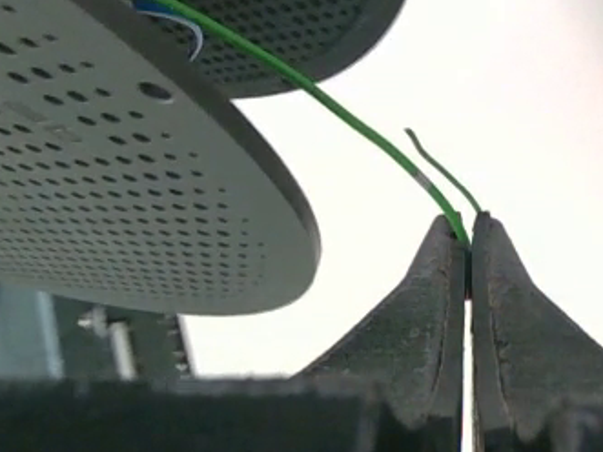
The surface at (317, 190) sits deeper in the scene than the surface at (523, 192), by 9 cm.
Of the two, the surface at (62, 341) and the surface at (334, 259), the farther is the surface at (62, 341).
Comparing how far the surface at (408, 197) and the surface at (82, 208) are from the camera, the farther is the surface at (408, 197).
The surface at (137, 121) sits 9 cm from the camera.
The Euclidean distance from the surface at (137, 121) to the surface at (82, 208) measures 4 cm.
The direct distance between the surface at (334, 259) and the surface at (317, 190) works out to 4 cm.
